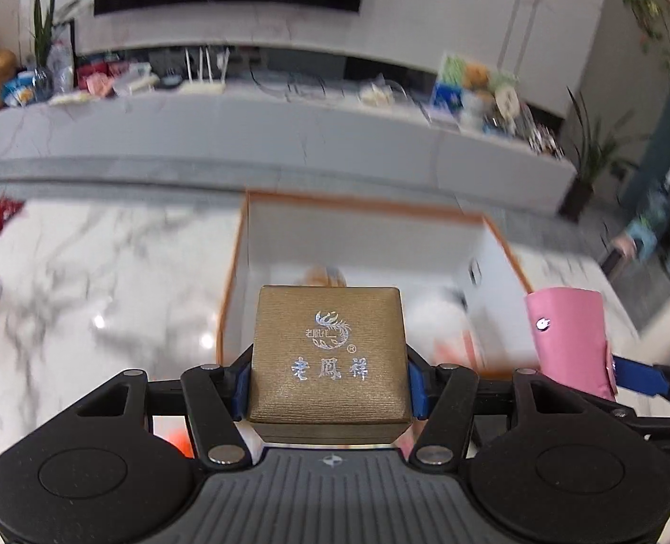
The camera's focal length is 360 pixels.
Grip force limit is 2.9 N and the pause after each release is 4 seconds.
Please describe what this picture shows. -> A black gripper holds a small gold box with silver Chinese characters above an open white box on a marble-patterned surface, with a pink item at the right and a cluttered ledge and plants behind.
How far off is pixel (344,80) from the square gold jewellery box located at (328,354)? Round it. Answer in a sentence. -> I get 65 inches.
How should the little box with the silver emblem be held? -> Grip it gently by its opposite sides so it isn't crushed and the lid stays on.
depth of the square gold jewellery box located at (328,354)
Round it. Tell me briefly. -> Maybe 5 inches.
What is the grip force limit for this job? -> 2.9 N
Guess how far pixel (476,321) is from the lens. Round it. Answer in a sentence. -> I'd estimate 17 inches.
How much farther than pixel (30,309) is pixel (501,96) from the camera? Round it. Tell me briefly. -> 41 inches farther.
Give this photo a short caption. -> Gripper holding a small gold box
